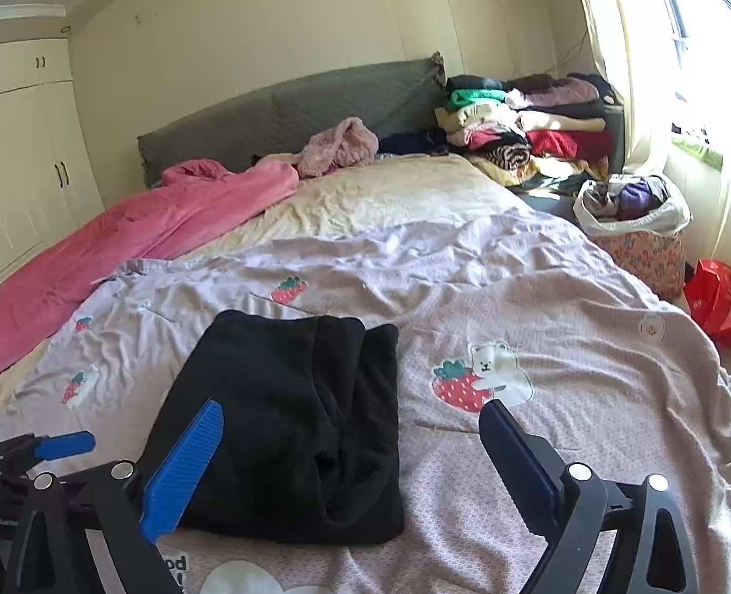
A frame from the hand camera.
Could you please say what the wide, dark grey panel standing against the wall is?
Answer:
It is the headboard of a bed.
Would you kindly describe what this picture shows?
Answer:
Two gripper arms reach over a bed with a folded black cloth item on a strawberry-print cover, with a pink blanket, piles of clothes and a bright window beyond.
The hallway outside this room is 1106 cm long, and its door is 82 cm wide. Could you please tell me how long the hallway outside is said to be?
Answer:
1106 cm
Tell me how far into the scene the pink blanket at pixel [131, 245] sits, measured from the camera.
Answer:
77.6 centimetres
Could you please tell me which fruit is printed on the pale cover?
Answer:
Strawberries
Along the viewing direction, how far away is the grey headboard at pixel [290, 108]?
Answer:
174.9 centimetres
